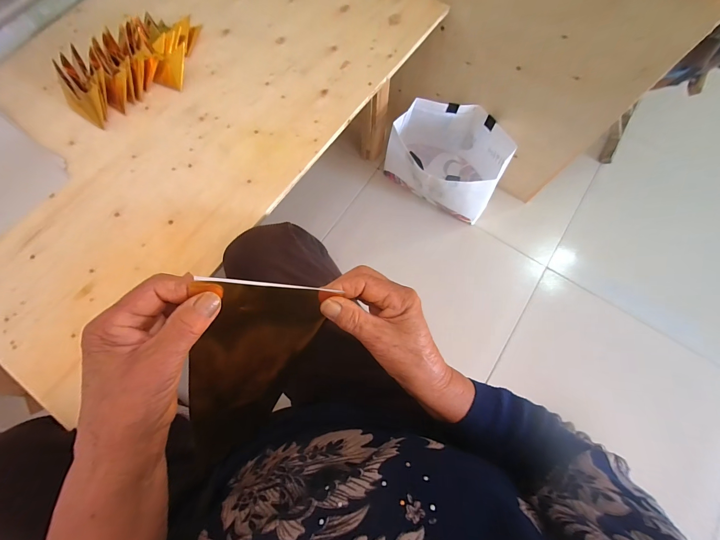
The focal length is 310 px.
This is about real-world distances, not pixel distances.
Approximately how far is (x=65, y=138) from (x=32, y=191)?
0.11 meters

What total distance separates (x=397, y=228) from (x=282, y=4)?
2.066 feet

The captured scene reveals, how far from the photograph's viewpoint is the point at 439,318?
96.4 cm

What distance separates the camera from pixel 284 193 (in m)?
0.52

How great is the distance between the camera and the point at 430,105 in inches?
32.74

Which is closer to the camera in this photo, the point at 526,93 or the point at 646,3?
the point at 646,3

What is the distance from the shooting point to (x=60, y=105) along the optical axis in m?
0.57

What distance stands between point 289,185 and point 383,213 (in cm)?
52.6

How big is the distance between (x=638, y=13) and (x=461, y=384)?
685mm

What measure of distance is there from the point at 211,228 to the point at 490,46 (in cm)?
72.3

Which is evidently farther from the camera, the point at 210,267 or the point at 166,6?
the point at 166,6

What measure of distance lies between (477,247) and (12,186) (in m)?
1.06

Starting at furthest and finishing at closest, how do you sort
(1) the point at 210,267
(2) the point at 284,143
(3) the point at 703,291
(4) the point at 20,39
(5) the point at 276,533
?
(3) the point at 703,291
(4) the point at 20,39
(2) the point at 284,143
(1) the point at 210,267
(5) the point at 276,533

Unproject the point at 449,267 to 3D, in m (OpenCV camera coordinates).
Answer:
(0.288, -0.008, 0.979)

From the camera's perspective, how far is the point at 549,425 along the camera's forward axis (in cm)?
29.0

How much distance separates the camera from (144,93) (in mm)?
572

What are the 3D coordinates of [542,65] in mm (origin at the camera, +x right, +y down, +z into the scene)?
(397, -444, 663)

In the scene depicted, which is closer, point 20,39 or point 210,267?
point 210,267

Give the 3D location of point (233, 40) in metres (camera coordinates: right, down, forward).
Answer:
(-0.257, -0.467, 0.620)

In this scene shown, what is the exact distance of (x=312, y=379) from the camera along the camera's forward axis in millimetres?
455

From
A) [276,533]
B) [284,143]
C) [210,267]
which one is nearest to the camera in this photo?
[276,533]

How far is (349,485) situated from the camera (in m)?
0.21

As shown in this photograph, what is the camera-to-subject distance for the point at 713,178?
3.564 feet
